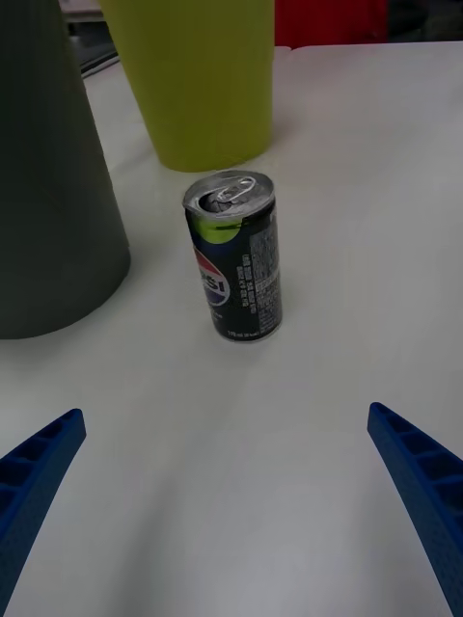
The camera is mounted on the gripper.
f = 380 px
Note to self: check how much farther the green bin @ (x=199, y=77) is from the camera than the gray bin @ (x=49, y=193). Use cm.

14.1 cm

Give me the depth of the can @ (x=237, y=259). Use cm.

21.1 cm

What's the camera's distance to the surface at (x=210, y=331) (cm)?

27.9 cm

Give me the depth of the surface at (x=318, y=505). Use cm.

18.7 cm

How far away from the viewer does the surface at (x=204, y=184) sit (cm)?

22.3 cm

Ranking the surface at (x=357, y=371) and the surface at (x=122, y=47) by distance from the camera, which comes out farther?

the surface at (x=122, y=47)

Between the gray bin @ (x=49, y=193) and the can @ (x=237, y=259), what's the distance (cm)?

13.3 cm

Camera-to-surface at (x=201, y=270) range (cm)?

23.2 cm

